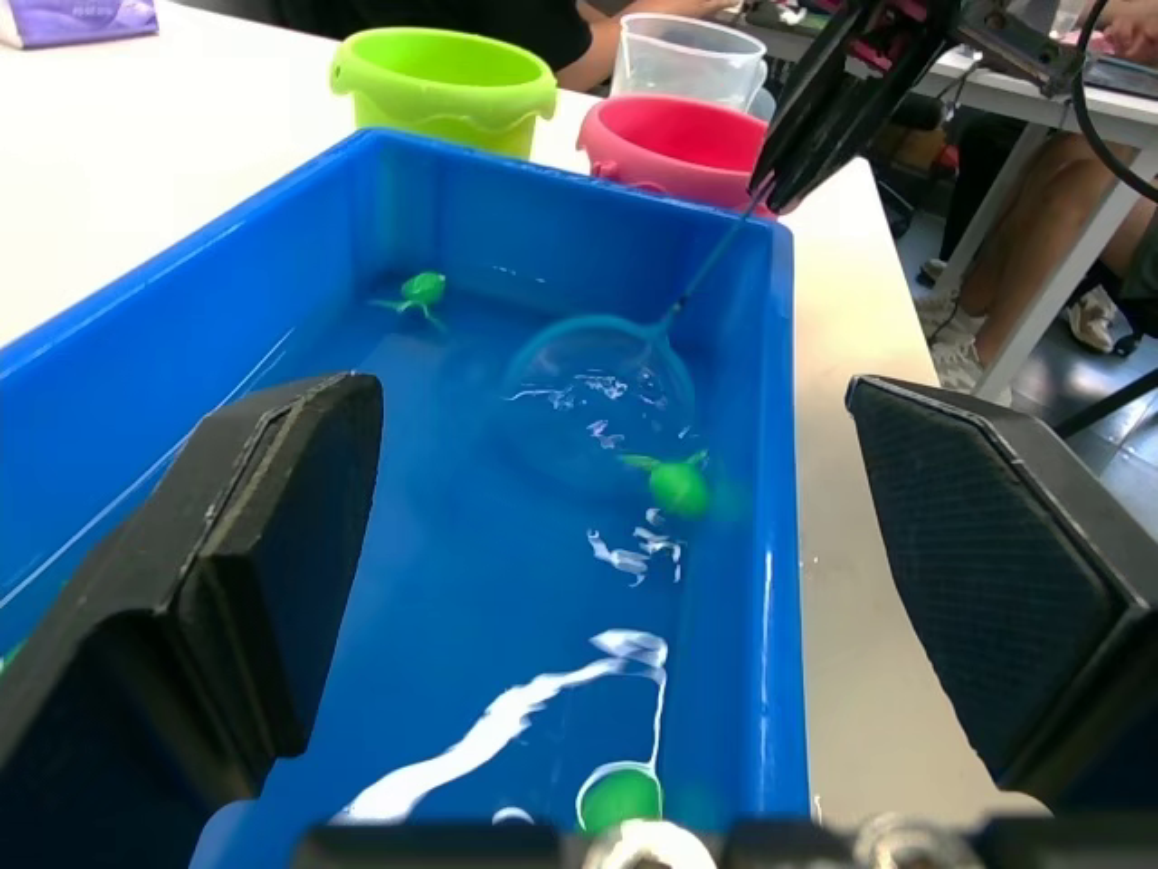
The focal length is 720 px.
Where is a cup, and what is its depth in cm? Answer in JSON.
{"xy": [726, 58], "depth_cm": 36.9}
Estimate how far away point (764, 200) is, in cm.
33.6
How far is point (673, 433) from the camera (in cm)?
27.2
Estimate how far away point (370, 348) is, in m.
0.299
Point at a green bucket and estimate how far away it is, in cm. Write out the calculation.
Pixel: (464, 89)
Edge pixels: (332, 65), (554, 107)
Size in pixels = sqrt((554 - 332)**2 + (107 - 65)**2) = 226 px
Actual size ~ 11.0 cm
Distance = focal length * actual size / size in pixels = 720 * 11.0 / 226 = 35.0 cm
